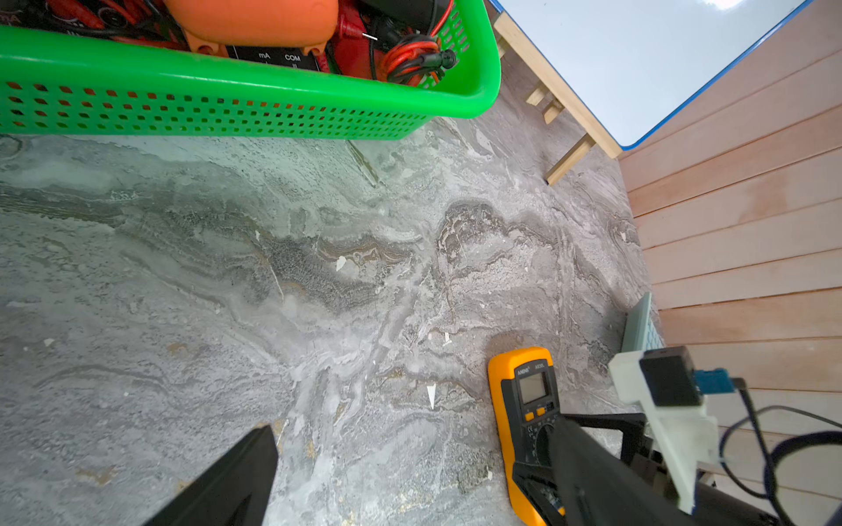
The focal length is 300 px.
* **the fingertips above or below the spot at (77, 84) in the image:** Below
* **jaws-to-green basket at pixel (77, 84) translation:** Left by 5 inches, then up by 4 inches, then forward by 2 inches
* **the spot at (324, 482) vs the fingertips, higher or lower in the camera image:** Lower
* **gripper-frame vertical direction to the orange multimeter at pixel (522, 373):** Down
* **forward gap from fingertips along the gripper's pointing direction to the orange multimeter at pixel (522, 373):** 6 inches
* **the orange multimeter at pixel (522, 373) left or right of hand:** Right
